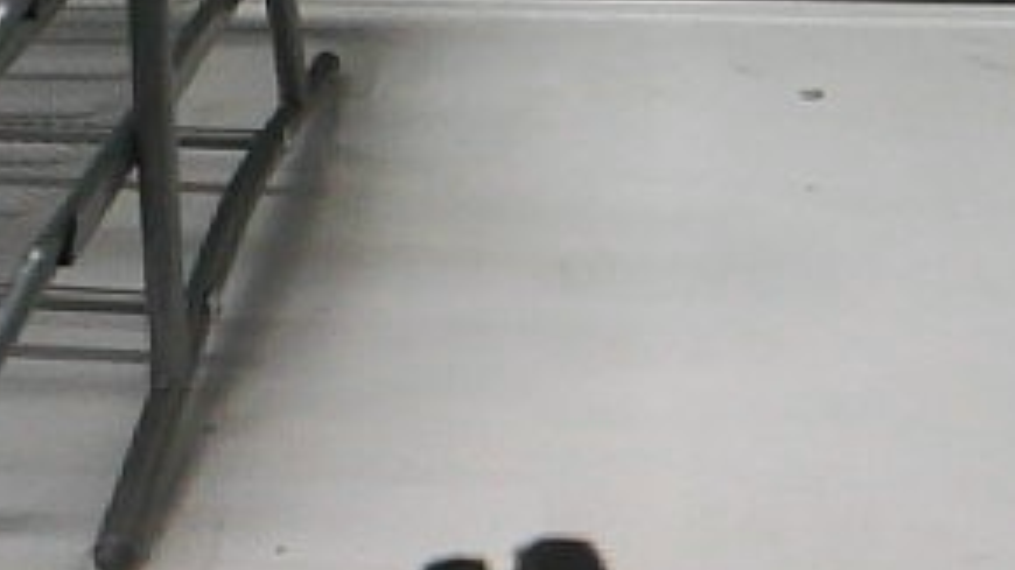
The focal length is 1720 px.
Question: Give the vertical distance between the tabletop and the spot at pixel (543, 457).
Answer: 0.0 centimetres

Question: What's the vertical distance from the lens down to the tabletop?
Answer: 26.1 centimetres

